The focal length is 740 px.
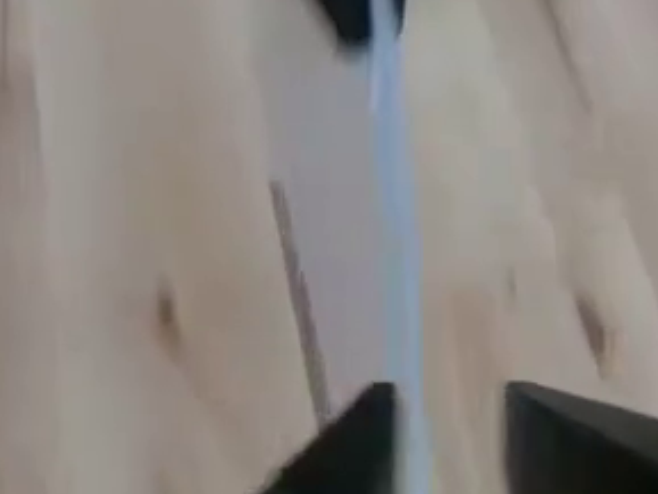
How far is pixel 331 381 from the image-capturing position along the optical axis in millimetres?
294

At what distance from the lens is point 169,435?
0.27m

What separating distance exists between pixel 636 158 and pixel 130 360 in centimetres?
27.0

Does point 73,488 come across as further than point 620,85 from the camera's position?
No

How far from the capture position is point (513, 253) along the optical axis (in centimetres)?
33.8

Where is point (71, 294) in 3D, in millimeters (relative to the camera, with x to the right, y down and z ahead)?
(-98, 19, 288)

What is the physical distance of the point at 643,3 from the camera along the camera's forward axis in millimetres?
430

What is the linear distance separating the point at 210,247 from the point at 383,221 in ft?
0.25

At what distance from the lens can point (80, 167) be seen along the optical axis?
311mm

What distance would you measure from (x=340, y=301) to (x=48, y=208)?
0.400ft

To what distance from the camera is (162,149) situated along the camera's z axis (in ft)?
1.06

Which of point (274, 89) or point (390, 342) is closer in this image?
point (390, 342)

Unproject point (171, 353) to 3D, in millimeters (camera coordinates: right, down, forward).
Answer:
(-60, 41, 286)

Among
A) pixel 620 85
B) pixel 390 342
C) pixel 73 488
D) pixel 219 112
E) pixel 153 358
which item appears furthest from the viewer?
pixel 620 85

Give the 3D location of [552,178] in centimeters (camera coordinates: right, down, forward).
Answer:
(11.1, -3.4, 36.1)

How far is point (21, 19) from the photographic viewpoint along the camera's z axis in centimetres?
33.4

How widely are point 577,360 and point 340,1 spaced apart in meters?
0.23

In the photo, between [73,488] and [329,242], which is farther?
[329,242]

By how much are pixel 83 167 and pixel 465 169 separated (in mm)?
171

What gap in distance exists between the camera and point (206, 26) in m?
0.35

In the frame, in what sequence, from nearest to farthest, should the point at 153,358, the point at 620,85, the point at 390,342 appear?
the point at 153,358 < the point at 390,342 < the point at 620,85

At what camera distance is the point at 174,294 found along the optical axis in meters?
0.30

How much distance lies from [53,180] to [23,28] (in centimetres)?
7.6
